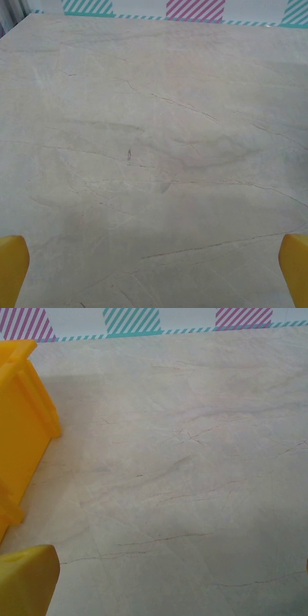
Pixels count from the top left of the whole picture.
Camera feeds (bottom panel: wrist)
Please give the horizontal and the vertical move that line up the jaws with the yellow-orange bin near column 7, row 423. 12.2 centimetres left, 2.0 centimetres up
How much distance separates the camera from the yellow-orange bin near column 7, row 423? about 17.5 centimetres
